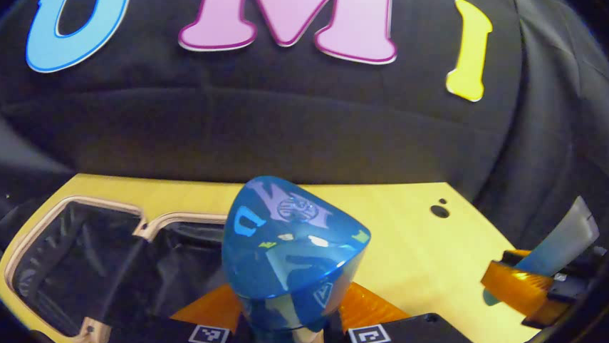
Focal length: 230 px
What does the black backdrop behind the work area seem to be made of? It seems to be made of cloth, as it has soft folds and creases.
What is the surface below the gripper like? It is a flat, yellowish, wood-like surface with large rounded cutouts on the left.
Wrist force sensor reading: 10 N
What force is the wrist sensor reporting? 10 N
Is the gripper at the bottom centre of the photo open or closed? It looks partly closed, with its orange fingers on either side of a shiny blue object.
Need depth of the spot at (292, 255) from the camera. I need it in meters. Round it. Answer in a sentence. The distance between the lens and the spot at (292, 255) is 0.06 m.
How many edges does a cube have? A cube has twelve edges.
